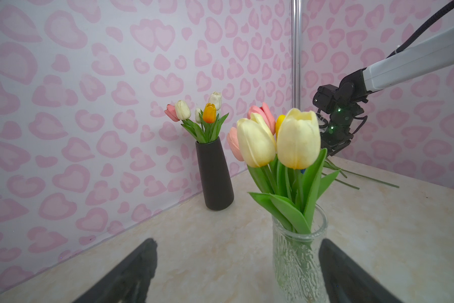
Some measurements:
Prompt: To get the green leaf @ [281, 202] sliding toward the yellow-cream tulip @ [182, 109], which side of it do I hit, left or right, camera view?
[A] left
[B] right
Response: [B] right

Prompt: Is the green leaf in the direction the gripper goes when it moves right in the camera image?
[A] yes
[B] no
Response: [A] yes

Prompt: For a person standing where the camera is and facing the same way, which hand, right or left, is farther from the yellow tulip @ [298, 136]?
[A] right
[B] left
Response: [B] left

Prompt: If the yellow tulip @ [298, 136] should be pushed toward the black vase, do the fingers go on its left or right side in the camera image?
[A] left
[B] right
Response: [B] right

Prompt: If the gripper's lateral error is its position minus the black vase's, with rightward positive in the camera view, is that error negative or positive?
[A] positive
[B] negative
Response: [A] positive

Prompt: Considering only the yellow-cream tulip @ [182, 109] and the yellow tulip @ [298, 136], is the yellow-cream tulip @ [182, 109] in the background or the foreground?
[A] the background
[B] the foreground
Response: [A] the background

